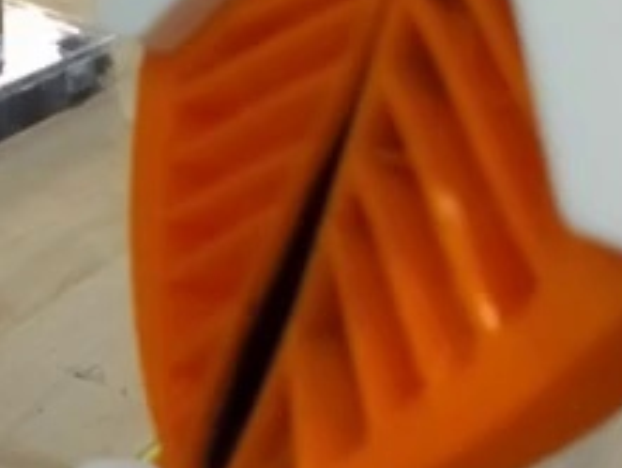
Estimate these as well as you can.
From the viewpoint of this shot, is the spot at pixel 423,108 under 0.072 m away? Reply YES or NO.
NO
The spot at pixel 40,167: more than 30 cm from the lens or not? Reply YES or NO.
YES
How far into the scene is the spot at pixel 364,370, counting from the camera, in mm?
Around 119 mm
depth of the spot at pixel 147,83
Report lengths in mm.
Around 154 mm
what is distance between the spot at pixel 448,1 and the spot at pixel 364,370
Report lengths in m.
Around 0.04 m
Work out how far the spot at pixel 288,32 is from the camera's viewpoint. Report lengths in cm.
Around 14 cm
